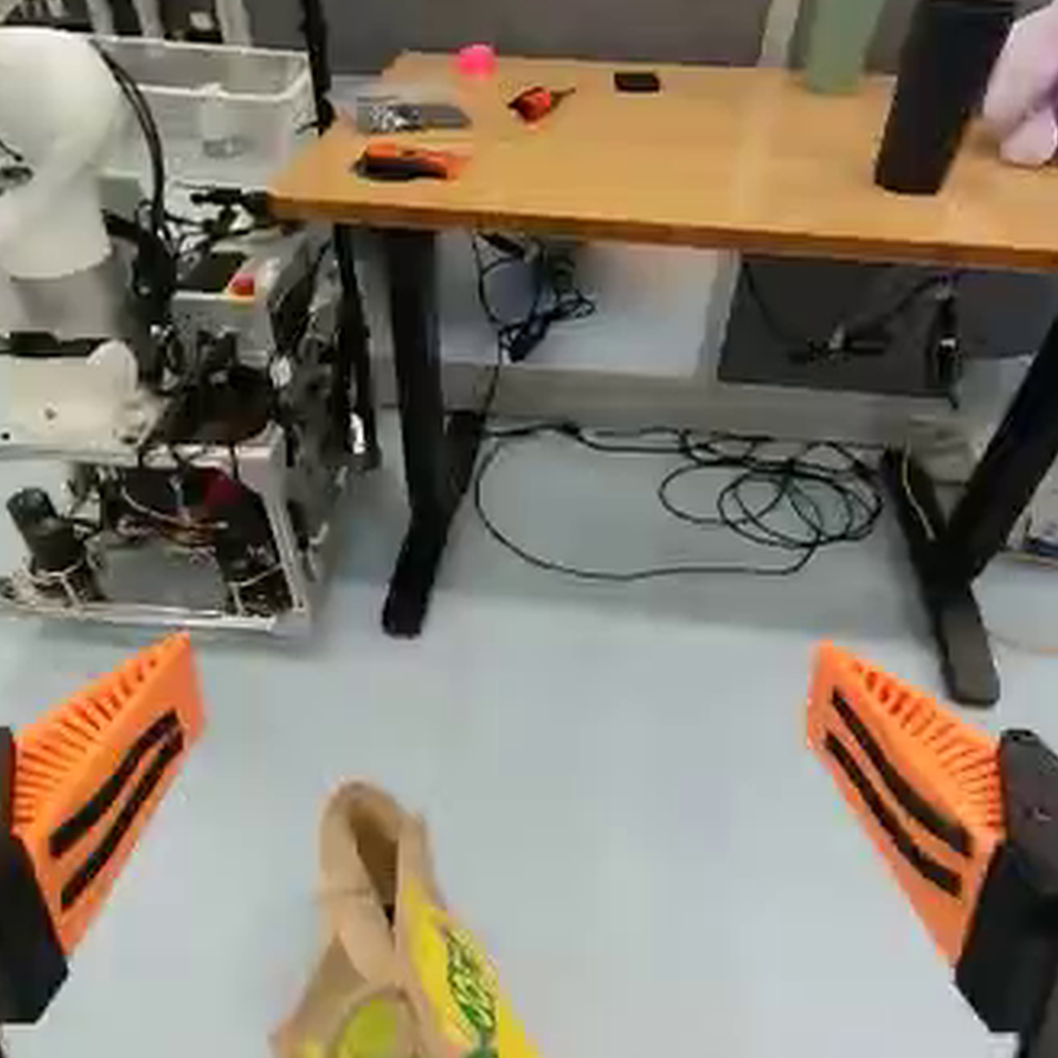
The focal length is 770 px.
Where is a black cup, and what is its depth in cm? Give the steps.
Location: (956, 30)
Opposite edges: (898, 74), (975, 106)
Apparent span = sqrt((975 - 898)^2 + (106 - 74)^2) = 83 px
Actual span ≈ 7.8 cm
Depth = focal length * actual span / apparent span = 770 * 7.8 / 83 = 72.4 cm
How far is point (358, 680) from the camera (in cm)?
116.3
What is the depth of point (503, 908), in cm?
92.7
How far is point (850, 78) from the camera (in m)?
1.019
